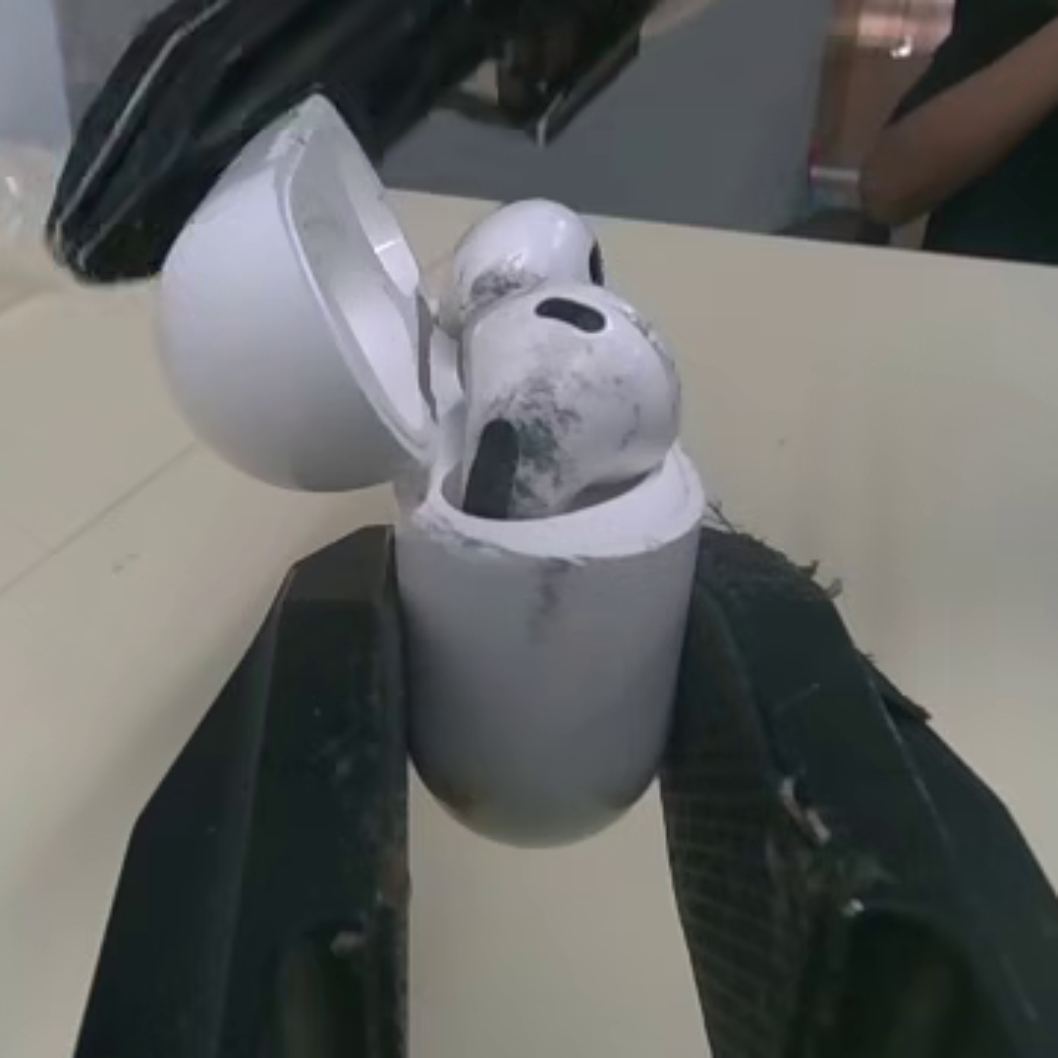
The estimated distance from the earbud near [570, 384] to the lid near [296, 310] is 20 millimeters.
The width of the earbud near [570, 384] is 13 millimeters.
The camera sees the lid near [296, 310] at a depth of 78 millimeters.
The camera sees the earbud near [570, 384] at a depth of 71 millimeters.
